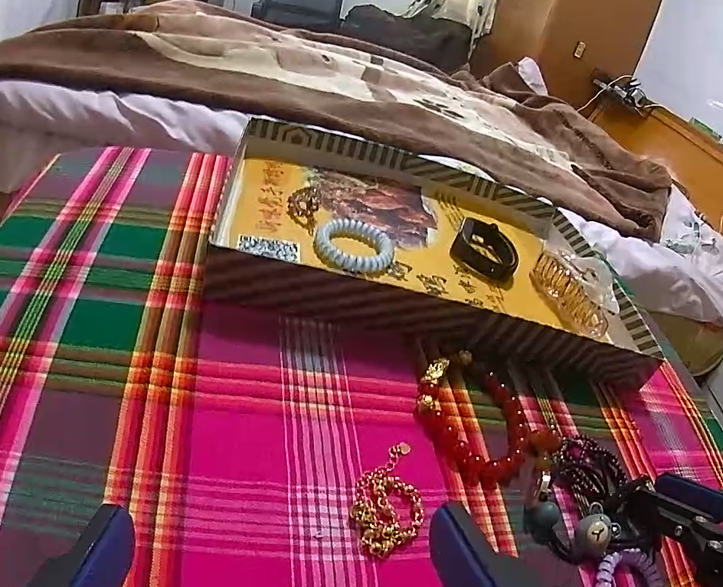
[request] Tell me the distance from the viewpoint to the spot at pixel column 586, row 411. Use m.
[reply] about 0.275 m
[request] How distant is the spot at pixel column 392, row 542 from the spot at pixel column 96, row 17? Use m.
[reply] about 1.095 m
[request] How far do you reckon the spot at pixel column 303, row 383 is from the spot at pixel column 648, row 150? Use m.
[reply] about 2.097 m
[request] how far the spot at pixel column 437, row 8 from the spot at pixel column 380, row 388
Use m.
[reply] about 2.868 m
